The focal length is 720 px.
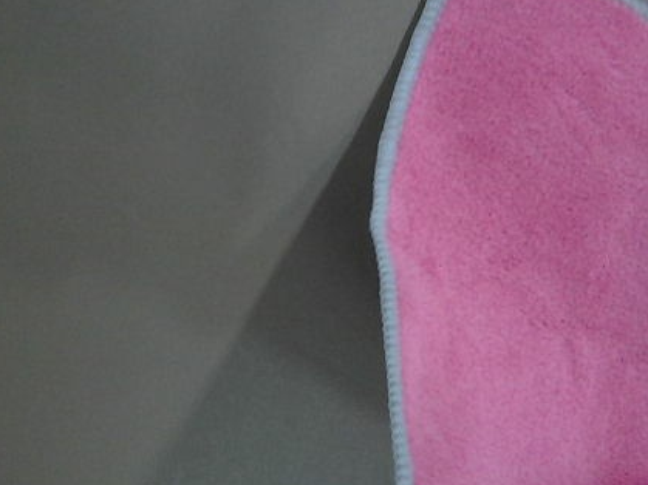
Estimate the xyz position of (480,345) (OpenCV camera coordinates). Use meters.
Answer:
(0.055, 0.036, 0.251)

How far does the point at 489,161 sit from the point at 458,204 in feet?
0.067

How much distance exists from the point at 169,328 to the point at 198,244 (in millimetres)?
29

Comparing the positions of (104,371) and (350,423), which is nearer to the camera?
(104,371)

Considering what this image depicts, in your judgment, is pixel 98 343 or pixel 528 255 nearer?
pixel 98 343

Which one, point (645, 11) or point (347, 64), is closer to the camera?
point (347, 64)

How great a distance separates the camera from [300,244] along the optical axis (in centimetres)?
24.7

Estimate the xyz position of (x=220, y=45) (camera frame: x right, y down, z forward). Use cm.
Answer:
(-3.4, -6.4, 23.5)

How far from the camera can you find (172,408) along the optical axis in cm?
24.2

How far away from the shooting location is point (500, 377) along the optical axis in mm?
252

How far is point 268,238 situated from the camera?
24.4 centimetres

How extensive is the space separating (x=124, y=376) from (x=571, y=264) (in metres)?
0.161

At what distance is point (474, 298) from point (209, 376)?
95mm

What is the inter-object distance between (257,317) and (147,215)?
5.0 cm

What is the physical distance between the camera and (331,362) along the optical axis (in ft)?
0.831

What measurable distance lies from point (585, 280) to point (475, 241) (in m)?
0.047

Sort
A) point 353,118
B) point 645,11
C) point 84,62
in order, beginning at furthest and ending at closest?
point 645,11 → point 353,118 → point 84,62

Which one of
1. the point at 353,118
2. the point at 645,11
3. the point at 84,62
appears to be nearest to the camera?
the point at 84,62

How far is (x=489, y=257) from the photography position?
0.253 m

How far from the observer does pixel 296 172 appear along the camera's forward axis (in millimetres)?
244

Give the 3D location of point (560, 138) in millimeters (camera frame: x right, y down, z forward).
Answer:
(88, -39, 263)

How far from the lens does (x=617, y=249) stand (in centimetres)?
26.7

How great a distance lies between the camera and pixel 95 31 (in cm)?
22.6
